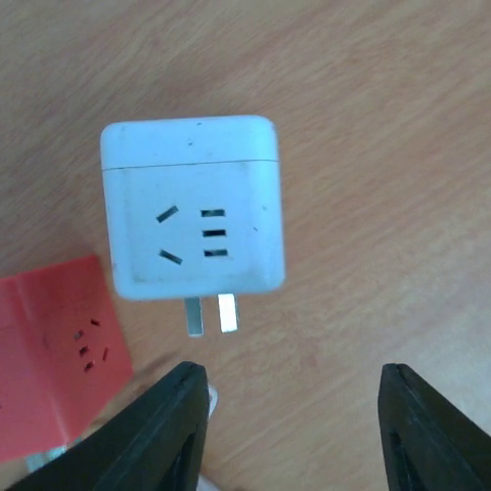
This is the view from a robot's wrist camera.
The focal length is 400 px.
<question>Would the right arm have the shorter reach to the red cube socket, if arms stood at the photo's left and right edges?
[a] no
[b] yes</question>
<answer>[a] no</answer>
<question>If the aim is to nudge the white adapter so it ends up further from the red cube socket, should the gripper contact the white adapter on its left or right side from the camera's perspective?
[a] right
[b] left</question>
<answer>[b] left</answer>
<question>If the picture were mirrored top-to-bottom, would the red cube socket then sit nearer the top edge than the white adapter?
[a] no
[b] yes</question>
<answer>[b] yes</answer>
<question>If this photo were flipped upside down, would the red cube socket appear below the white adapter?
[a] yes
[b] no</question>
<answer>[b] no</answer>
